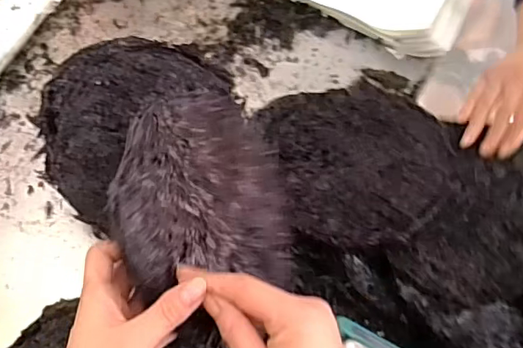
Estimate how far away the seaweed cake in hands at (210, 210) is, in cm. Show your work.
Endpoints: (158, 99), (158, 297)
True span ≈ 16.0 cm
Apparent span = 297 − 99 = 198 px
Focal length ≈ 520 px
Distance = focal length × true span ÷ apparent span = 520 × 16.0 ÷ 198 = 42.0 cm
